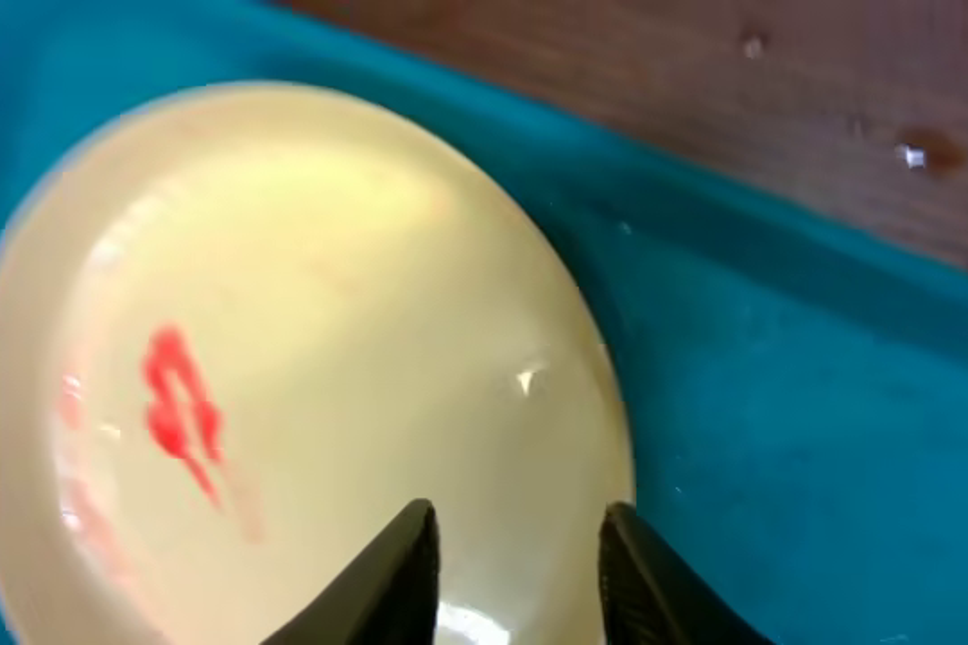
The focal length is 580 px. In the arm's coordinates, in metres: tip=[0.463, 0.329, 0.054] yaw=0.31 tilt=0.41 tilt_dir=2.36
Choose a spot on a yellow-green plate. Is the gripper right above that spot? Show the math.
Yellow-green plate: pixel (307, 359)
Where the gripper would land: (554, 453)
Gap right in the image ≈ -0.067 m
Gap up in the image ≈ 0.020 m
Image right, in the arm's axes = (cos(yaw), sin(yaw)) = (cos(0.31), sin(0.31)) = (0.952, 0.305)
Image up, in the arm's axes = (-sin(yaw), cos(yaw)) = (-0.305, 0.952)
Move = gap right × image right + gap up × image up = -0.067 × (0.952, 0.305) + 0.020 × (-0.305, 0.952) = (-0.070, -0.001) m
New position = tip + move = (0.463, 0.329) + (-0.070, -0.001) = (0.393, 0.328) m
Length of the move = √((-0.070)² + (-0.001)²) = 0.070 m
Lined up (within 0.02 m)? 0.070 ≥ 0.02, so no
